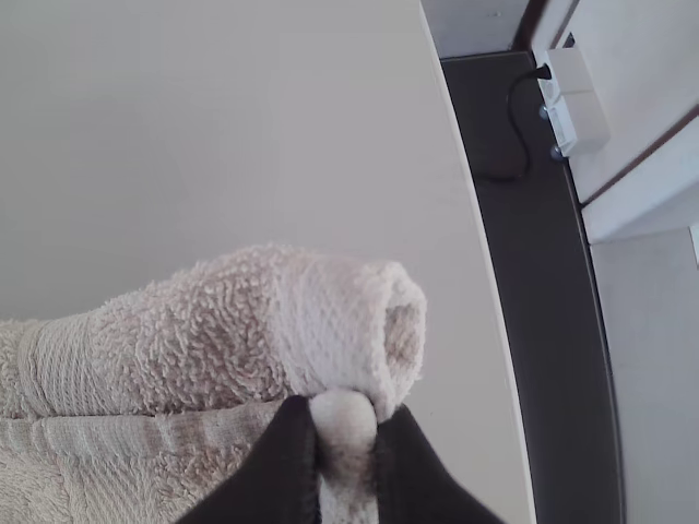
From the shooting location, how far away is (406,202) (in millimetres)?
166

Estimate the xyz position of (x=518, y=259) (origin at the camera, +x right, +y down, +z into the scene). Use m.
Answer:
(0.250, -0.025, 0.915)

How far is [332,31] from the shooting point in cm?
17.4

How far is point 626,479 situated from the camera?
88.0 cm

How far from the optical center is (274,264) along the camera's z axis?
0.362ft

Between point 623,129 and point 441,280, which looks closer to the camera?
point 441,280

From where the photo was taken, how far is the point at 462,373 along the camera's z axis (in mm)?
158

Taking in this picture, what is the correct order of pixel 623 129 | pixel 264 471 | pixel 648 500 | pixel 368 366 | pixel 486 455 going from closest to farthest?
pixel 264 471, pixel 368 366, pixel 486 455, pixel 623 129, pixel 648 500

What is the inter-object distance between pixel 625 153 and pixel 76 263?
747mm

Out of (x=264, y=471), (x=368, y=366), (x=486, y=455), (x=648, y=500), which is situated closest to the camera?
(x=264, y=471)

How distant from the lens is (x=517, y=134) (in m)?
0.940

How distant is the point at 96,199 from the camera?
0.547ft

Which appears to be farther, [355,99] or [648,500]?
[648,500]

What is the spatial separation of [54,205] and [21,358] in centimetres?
6.5

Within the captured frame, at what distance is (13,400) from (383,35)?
0.149 m

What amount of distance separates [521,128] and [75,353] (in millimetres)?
924

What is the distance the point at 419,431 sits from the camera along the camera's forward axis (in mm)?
79

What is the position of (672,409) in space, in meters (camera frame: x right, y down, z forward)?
(0.484, 0.208, 0.786)

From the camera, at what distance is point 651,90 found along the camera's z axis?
0.617 meters

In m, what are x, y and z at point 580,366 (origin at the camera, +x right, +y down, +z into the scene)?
(0.354, 0.145, 0.891)

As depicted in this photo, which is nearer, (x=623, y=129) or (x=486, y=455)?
(x=486, y=455)

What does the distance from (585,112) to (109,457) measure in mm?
824

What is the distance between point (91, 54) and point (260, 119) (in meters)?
0.070
